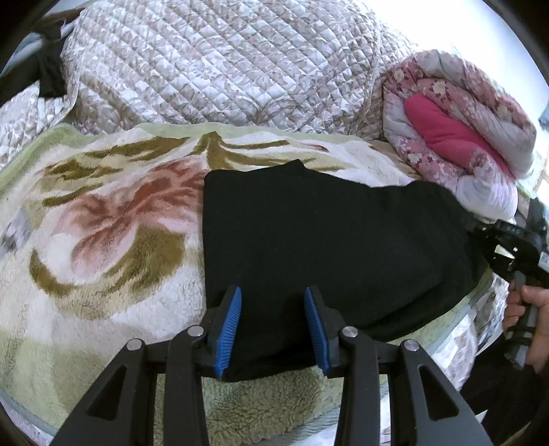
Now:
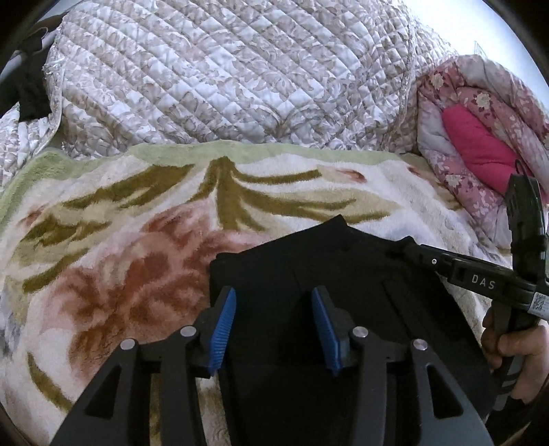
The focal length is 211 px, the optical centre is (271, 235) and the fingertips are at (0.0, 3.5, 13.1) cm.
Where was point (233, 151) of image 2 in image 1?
[220, 129]
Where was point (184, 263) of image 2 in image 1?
[181, 184]
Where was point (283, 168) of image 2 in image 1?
[259, 139]
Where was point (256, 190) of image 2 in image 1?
[237, 152]
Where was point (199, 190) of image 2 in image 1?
[193, 150]
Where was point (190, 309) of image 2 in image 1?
[184, 205]
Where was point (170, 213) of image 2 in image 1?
[172, 161]
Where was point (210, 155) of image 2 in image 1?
[202, 132]
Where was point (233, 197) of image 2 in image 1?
[220, 156]
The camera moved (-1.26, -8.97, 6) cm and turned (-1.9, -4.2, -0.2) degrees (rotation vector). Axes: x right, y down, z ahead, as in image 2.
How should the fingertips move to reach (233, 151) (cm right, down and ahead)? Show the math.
Match in image 1: (220, 129)
Lens distortion: too large to triangulate
Estimated depth ≈ 30.9 cm
Right of the camera ≈ -6.0 cm
Down from the camera ≈ -13.3 cm
Offset = (right, down, depth) - fingertips = (-6.0, -13.3, 30.9) - (0.0, 3.5, 13.1) = (-6.0, -16.8, 17.8) cm
Between the fingers? no
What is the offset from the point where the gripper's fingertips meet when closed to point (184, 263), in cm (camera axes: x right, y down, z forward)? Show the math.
Match in image 1: (181, 184)
Lens distortion: too large to triangulate
Estimated depth ≈ 16.3 cm
Right of the camera ≈ -7.2 cm
Down from the camera ≈ 2.3 cm
Offset = (right, down, depth) - fingertips = (-7.2, 2.3, 16.3) - (0.0, 3.5, 13.1) = (-7.2, -1.2, 3.2) cm
Between the fingers? no
